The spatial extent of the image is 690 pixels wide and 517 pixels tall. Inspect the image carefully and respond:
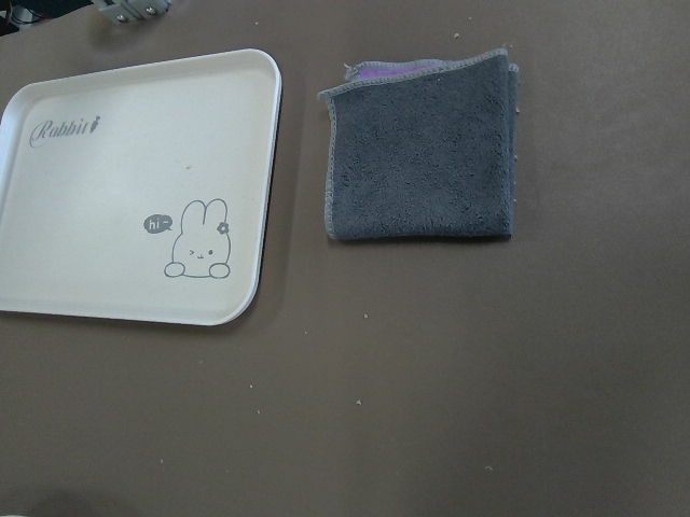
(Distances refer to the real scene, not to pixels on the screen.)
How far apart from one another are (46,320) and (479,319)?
0.359 m

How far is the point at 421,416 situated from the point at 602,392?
0.338 ft

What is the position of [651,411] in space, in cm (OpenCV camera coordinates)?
(16.4, 8.3, 26.5)

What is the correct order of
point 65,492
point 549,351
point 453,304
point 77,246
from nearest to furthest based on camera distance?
point 549,351
point 453,304
point 65,492
point 77,246

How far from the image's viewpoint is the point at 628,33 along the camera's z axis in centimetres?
31.0

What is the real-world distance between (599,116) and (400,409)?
21.9cm

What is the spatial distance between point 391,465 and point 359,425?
0.101ft

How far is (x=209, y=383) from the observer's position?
0.360 metres

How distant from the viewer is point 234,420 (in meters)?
0.347

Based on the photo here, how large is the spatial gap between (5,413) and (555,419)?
0.432 m

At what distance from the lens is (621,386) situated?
0.272m

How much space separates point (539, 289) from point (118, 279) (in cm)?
32.1

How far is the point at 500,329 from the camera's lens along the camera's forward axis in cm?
30.0

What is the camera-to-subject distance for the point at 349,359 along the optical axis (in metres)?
0.328

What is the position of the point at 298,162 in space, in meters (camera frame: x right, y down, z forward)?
(-0.035, -0.071, 0.373)

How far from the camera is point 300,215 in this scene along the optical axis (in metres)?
0.363

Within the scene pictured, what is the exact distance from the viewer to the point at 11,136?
0.485m

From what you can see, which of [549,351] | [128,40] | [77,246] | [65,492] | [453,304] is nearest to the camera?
[549,351]

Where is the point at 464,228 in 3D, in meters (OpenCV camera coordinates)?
(0.074, -0.017, 0.310)

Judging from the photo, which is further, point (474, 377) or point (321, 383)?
point (321, 383)

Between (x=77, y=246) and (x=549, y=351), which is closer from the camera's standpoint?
(x=549, y=351)

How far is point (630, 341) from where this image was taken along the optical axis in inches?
10.84

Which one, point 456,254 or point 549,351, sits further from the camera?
point 456,254
